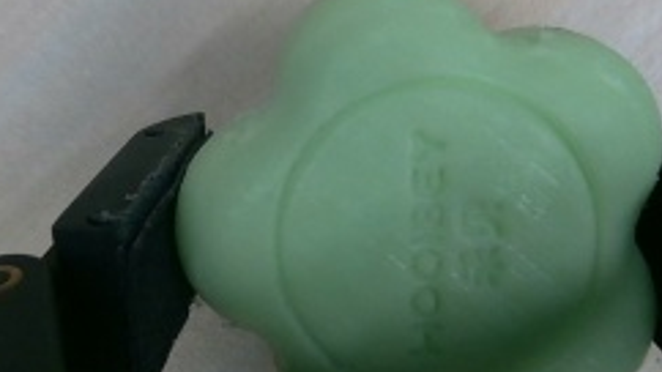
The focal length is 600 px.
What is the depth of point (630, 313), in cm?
7.6
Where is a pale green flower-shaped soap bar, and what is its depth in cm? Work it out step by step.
Position in the image: (408, 206)
Opposite edges: (182, 202), (632, 224)
Size in the image = √((632 − 182)² + (224 − 202)²) = 451 px
True size ≈ 5.6 cm
Depth = focal length × true size / size in the image = 600 × 5.6 / 451 = 7.5 cm
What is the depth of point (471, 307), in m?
0.071
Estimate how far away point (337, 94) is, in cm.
6.9
